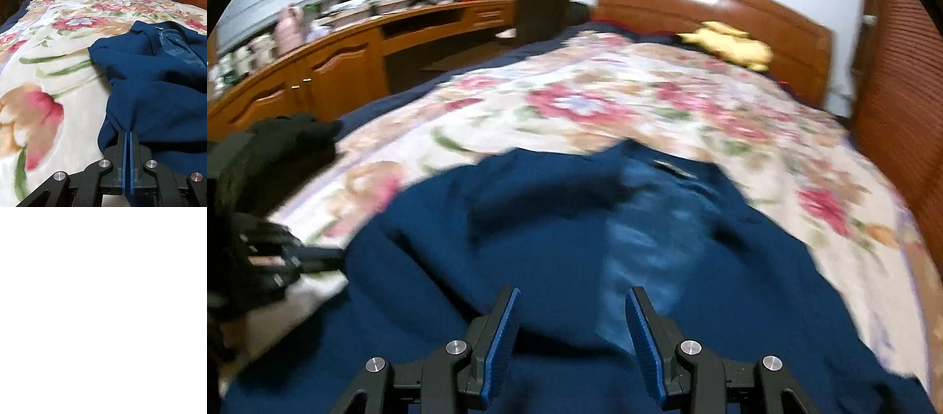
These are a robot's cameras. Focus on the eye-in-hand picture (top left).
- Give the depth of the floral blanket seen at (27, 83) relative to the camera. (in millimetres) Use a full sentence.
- The range from the camera to the floral blanket seen at (27, 83) is 232 mm.
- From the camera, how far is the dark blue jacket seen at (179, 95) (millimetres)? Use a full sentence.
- Measured from the camera, the dark blue jacket seen at (179, 95) is 139 mm away.
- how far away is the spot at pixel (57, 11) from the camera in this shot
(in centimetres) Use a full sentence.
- In camera coordinates, the spot at pixel (57, 11) has a depth of 58 cm.
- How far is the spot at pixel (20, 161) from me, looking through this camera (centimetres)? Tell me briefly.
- The depth of the spot at pixel (20, 161) is 14 cm.
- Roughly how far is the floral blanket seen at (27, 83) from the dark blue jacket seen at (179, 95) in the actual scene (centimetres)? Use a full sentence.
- From the floral blanket seen at (27, 83) to the dark blue jacket seen at (179, 95) it is 24 cm.
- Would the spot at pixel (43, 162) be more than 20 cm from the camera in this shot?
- Nope
